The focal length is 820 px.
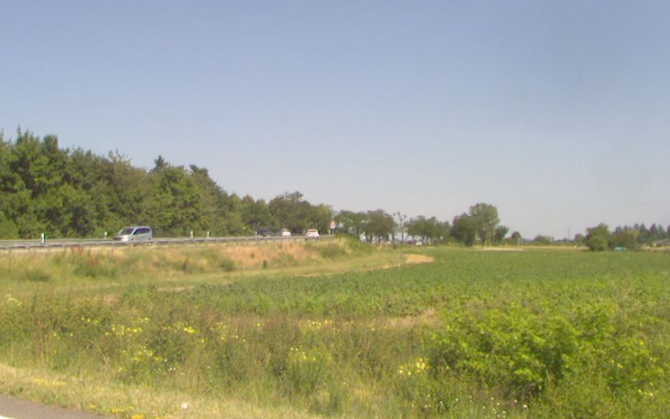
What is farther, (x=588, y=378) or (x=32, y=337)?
(x=32, y=337)

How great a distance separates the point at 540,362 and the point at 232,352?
12.1 ft

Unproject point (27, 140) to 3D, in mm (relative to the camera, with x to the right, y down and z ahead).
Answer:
(-28101, -6043, 71628)

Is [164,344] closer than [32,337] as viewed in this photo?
Yes

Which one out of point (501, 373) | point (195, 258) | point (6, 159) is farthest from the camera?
point (6, 159)

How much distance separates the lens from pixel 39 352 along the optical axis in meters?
11.4

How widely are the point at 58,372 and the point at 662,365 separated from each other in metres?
7.37

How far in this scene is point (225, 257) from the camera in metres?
68.3

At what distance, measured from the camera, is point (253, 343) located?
1069 centimetres

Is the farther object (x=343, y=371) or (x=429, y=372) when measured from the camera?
(x=343, y=371)

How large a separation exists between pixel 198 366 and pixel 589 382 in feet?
15.5

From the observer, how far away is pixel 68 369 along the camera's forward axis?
10.7m

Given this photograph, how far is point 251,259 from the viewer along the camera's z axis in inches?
2848

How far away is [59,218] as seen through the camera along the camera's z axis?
7144 cm

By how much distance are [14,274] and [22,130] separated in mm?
33084

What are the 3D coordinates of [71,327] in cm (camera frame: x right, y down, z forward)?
(-402, 172, 1198)

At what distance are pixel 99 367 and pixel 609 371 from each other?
6.25 meters

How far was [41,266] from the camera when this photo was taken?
1740 inches

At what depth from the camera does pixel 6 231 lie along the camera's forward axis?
212ft

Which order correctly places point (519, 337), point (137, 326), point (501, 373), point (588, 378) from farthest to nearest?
1. point (137, 326)
2. point (519, 337)
3. point (501, 373)
4. point (588, 378)

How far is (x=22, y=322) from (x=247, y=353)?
221 inches

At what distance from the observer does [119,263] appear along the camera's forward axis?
51830mm

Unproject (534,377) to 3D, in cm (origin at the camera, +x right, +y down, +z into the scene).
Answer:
(186, 155, 815)
